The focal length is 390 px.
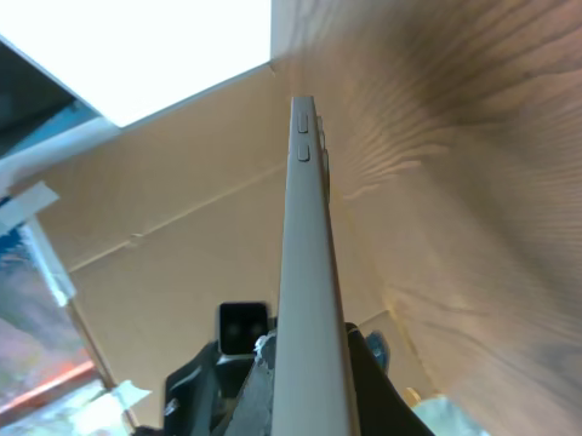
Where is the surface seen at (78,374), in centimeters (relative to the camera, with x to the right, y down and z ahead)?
(-42.7, 31.6, 79.8)

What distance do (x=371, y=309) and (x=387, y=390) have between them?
0.82 metres

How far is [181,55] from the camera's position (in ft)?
2.31

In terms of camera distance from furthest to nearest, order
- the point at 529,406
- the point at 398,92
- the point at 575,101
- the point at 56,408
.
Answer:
the point at 56,408
the point at 529,406
the point at 398,92
the point at 575,101

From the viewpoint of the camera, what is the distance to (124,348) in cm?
80.3

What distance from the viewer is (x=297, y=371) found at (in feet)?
0.22

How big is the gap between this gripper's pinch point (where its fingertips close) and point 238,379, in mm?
195

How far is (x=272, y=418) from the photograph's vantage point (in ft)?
0.20

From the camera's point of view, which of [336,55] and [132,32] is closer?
[336,55]

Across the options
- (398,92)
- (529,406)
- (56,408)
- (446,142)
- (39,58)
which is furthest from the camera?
(56,408)

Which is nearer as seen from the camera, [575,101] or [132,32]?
[575,101]

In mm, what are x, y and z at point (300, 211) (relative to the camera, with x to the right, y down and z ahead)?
(2, -2, 104)

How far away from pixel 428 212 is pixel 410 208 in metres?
0.05

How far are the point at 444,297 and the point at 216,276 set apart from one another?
1.524 feet

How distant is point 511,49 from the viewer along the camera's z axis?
8.90 inches

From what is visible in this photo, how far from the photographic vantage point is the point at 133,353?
80.4 centimetres

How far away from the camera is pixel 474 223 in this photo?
0.36 meters

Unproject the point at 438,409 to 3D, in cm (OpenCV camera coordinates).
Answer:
(33.2, 43.1, 87.3)

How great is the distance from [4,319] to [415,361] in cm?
85.2

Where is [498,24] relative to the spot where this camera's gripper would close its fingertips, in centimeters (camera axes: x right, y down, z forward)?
(12.0, -14.8, 13.0)

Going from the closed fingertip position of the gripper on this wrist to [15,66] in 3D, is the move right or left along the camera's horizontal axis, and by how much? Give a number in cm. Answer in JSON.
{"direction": "left", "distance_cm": 43.8}

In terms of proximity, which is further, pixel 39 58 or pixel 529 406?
pixel 39 58

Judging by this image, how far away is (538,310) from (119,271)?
73.8 cm

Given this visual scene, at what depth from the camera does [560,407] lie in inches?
14.66

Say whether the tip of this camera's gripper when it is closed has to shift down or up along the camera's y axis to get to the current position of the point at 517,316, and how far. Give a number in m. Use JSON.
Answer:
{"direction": "down", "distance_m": 0.060}

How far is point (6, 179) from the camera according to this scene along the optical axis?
0.81m

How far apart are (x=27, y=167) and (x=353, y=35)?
728 mm
